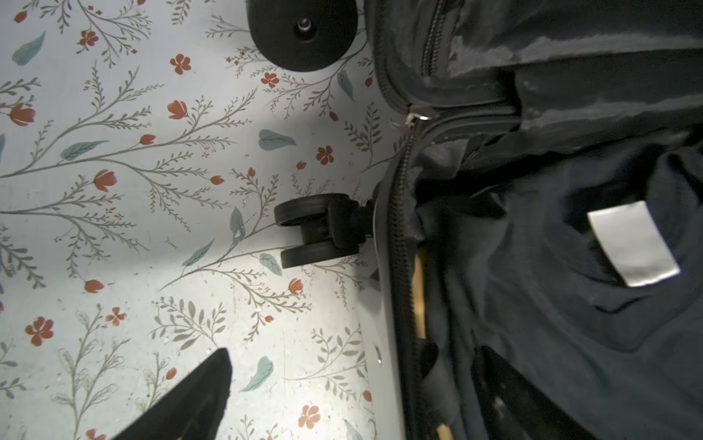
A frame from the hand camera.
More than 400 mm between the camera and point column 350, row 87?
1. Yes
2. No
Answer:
2.
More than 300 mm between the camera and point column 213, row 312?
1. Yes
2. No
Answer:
2.
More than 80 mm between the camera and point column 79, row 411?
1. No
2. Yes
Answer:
2.
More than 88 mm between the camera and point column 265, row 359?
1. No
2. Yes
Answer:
2.
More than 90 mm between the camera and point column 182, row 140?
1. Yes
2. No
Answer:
1.
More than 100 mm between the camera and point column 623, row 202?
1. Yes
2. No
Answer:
1.
